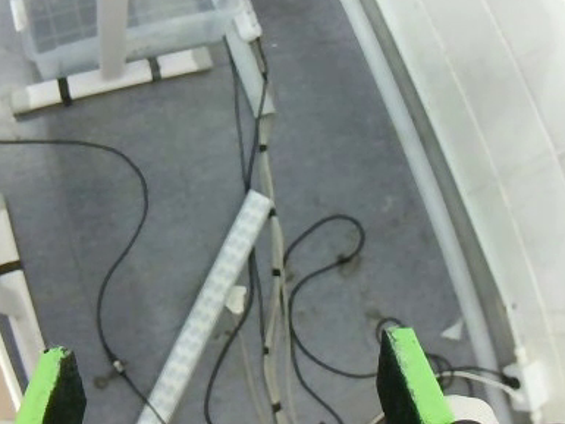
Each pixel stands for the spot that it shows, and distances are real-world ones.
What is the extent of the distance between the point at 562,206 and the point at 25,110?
123.6cm

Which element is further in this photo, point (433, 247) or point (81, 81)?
point (433, 247)

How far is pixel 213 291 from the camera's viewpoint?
1.16m

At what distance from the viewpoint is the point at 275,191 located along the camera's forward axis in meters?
1.28

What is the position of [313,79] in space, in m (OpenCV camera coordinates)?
(0.083, -0.349, 1.378)

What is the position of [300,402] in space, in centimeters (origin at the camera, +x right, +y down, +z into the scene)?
(4.4, 44.3, 118.4)

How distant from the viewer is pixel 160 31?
1.15 m

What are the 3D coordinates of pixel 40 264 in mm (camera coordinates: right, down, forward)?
(-531, 116, 1083)

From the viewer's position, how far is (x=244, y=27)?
130.5cm

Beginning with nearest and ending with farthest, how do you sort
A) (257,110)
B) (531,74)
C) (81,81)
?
(531,74) < (81,81) < (257,110)

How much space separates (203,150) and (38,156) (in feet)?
1.28

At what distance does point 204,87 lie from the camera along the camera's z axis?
1.28 metres

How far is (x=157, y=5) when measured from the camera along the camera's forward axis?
1308 mm

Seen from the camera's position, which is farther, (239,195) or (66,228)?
(239,195)

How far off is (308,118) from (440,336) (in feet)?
2.17

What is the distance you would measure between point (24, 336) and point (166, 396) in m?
0.33

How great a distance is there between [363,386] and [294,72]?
2.676 feet

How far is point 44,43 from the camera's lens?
1.17 metres

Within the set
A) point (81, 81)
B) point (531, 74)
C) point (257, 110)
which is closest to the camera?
point (531, 74)

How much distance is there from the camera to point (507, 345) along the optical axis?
130.4cm

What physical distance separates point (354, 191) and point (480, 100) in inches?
15.34

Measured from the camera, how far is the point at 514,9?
1008mm

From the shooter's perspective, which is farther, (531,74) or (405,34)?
(405,34)
